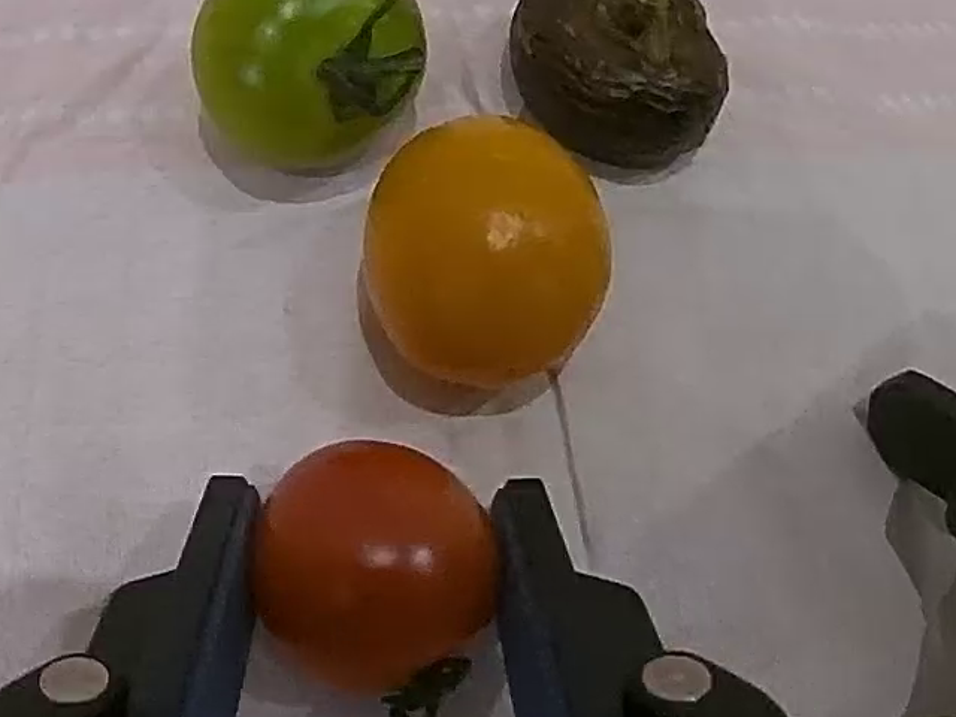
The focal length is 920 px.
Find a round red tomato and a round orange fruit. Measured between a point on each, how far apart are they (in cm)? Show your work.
Round red tomato: at (371, 551), depth ≈ 10.2 cm
Round orange fruit: at (487, 229), depth ≈ 11.8 cm
Gap across the image ≈ 4.0 cm
Depth gap = 11.8 - 10.2 = 1.6 cm
Total distance = √(gap across the image² + depth gap²) = √(4.0² + 1.6²) = 4.3 cm
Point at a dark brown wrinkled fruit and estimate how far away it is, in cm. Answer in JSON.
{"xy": [611, 53], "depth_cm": 14.6}
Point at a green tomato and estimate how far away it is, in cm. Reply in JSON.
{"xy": [305, 39], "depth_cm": 13.1}
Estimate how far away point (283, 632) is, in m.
0.106
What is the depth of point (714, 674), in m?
0.078
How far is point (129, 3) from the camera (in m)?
0.170
